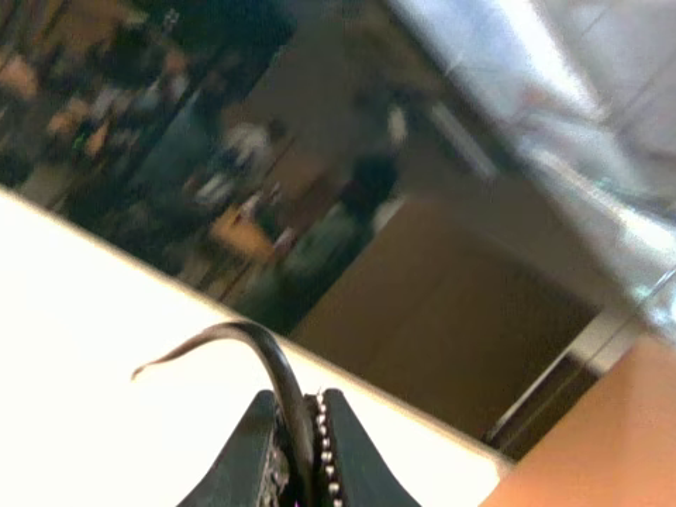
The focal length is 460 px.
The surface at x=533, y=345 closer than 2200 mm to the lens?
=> yes
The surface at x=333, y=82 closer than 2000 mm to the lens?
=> yes
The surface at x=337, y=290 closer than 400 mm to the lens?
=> no
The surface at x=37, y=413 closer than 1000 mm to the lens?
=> yes
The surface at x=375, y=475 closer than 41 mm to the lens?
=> no
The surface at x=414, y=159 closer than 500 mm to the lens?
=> no
